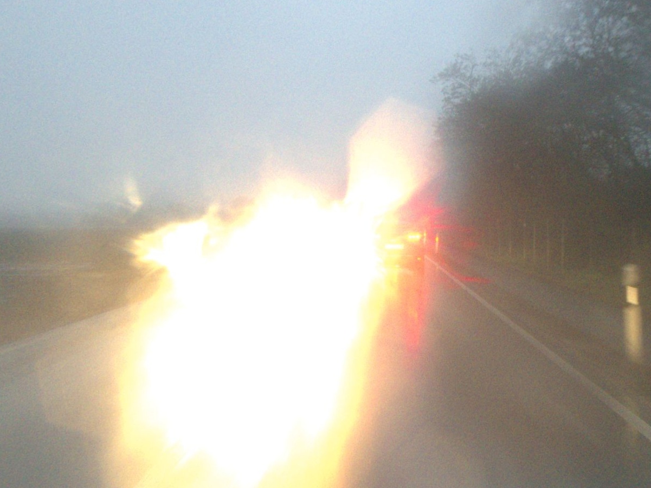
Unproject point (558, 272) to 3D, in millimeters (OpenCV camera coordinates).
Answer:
(8200, 980, 30386)

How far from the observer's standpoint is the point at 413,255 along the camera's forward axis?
77.9 ft

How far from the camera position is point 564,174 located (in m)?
33.4

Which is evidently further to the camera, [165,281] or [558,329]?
[165,281]

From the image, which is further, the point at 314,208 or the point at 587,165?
the point at 314,208

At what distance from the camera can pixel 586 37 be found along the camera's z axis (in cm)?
2950

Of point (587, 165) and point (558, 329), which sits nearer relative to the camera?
point (558, 329)

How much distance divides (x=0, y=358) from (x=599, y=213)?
95.2 ft

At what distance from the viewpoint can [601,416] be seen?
280 inches

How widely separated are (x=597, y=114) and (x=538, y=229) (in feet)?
57.1

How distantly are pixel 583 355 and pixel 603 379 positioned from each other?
5.86 feet

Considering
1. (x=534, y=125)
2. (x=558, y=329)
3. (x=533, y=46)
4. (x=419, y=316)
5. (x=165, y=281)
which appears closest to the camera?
(x=558, y=329)

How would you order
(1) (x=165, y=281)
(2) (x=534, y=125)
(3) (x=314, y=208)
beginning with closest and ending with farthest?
(1) (x=165, y=281), (2) (x=534, y=125), (3) (x=314, y=208)

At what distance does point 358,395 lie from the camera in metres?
7.82

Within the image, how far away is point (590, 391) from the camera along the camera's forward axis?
7.93 meters

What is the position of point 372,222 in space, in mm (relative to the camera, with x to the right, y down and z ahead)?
(1298, -559, 23961)

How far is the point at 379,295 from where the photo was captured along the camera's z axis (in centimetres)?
2380

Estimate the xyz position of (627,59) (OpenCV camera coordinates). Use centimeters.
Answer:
(812, -472, 2285)

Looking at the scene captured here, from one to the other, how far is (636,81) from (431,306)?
26.9 feet

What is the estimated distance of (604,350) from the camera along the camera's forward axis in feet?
38.0

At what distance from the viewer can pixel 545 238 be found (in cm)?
4224

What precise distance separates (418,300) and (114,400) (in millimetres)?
16576

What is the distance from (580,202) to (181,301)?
2830 cm
